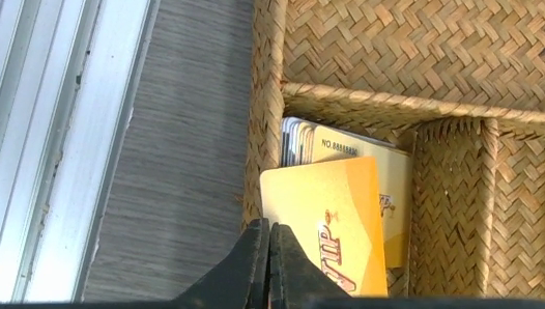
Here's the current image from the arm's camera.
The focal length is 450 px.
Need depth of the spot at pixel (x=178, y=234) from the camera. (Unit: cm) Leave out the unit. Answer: 20.7
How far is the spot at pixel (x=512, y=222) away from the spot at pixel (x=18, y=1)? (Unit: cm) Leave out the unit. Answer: 28.2
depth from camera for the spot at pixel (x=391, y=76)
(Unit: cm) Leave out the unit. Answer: 22.6
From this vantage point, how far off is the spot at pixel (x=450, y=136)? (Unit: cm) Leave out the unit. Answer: 19.4
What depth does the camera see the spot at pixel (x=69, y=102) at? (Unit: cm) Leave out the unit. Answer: 21.9
